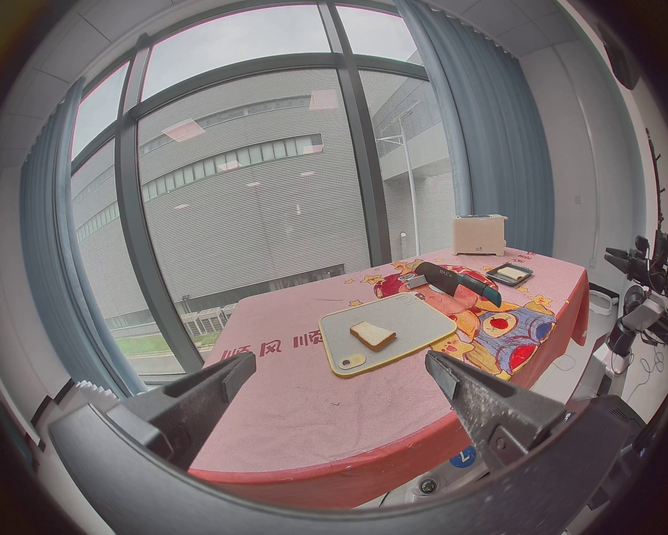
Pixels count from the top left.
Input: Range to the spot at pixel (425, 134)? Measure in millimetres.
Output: 972
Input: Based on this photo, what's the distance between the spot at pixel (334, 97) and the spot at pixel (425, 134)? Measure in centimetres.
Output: 62.4
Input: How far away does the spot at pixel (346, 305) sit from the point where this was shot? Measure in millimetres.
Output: 499
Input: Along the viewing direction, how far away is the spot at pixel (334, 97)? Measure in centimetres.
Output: 84.7
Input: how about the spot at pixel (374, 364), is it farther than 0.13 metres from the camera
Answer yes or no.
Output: yes
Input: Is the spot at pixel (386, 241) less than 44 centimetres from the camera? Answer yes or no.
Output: no
